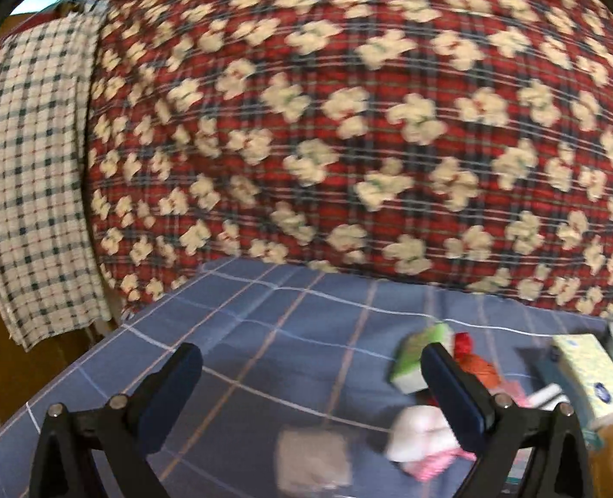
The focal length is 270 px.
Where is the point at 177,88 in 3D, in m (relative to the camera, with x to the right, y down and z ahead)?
(-0.242, -0.308, 0.388)

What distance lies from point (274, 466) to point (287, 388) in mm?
81

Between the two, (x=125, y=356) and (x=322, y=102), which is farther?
(x=322, y=102)

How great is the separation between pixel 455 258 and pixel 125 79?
32.64 inches

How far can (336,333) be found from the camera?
0.963 feet

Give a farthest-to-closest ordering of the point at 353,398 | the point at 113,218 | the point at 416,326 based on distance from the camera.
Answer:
the point at 113,218 > the point at 416,326 > the point at 353,398

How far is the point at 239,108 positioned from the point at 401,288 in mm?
387

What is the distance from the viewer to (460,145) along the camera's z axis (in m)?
0.293

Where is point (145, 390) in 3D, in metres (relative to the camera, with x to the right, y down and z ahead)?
(-0.054, 0.046, 0.066)

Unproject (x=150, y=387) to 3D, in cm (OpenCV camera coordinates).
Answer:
(-5.3, 4.5, 6.8)

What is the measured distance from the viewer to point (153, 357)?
233 mm

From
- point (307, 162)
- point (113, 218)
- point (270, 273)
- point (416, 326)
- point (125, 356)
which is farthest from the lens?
point (113, 218)

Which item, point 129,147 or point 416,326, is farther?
point 129,147

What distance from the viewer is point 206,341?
0.269 m

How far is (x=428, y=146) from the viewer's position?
12.18 inches

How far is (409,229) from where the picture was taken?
36.5 centimetres

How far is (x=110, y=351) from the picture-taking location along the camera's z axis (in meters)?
0.229

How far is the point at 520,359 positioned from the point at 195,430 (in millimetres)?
362

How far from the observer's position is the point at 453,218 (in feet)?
1.102

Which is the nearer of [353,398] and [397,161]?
[353,398]

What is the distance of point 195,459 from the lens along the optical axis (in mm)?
136

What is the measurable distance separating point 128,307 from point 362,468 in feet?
2.485

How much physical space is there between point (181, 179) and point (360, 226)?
382 mm
